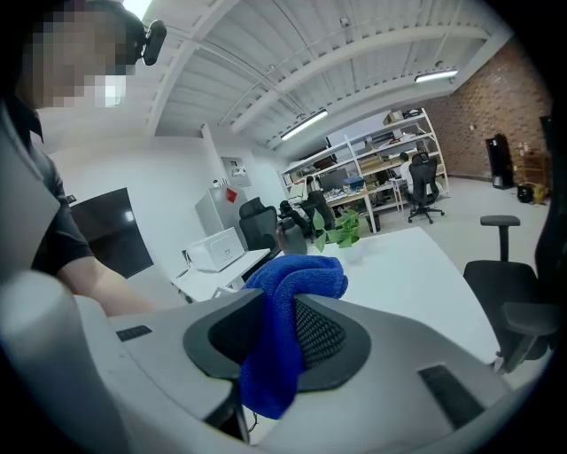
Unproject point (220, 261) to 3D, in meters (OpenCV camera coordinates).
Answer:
(-0.438, 0.266, 0.907)

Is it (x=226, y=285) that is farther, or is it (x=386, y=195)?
(x=386, y=195)

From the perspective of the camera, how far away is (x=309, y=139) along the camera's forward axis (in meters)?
3.269

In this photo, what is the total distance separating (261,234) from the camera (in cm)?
144.9

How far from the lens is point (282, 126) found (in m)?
2.895

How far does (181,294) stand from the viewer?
1255mm

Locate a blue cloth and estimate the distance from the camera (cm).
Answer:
(298, 279), 10.2 cm

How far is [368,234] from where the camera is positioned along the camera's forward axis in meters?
2.080

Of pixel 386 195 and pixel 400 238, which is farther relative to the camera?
pixel 386 195

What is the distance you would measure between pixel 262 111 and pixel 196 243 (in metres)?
2.346

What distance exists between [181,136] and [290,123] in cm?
249.5

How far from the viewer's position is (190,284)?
0.859 m

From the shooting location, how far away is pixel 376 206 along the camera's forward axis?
2783 millimetres

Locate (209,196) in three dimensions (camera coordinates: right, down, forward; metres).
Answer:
(-0.801, -0.319, 1.392)

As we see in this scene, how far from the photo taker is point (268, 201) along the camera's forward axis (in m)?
2.808

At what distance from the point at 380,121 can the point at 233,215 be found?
4725 millimetres

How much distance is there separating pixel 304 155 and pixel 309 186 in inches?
144.63

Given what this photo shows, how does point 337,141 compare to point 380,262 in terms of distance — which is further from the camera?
point 337,141
